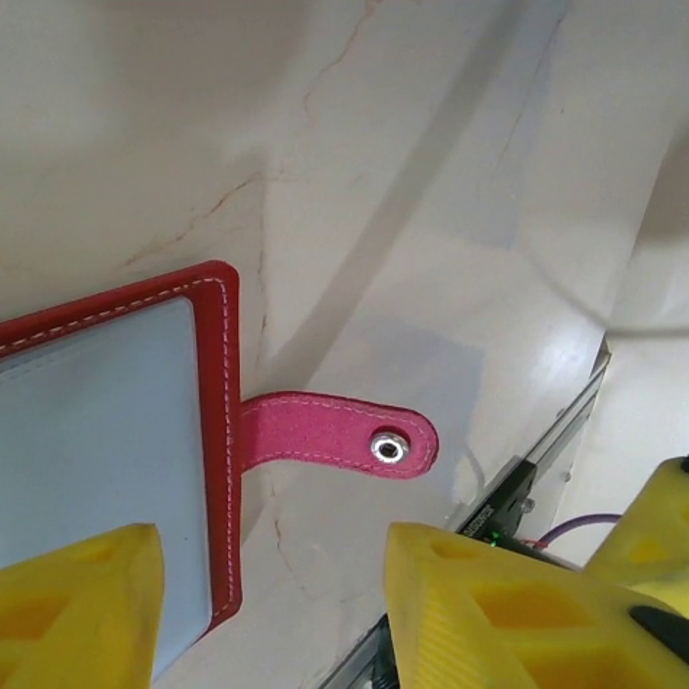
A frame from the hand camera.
the red card holder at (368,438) lateral offset from jaws (mm): right 24
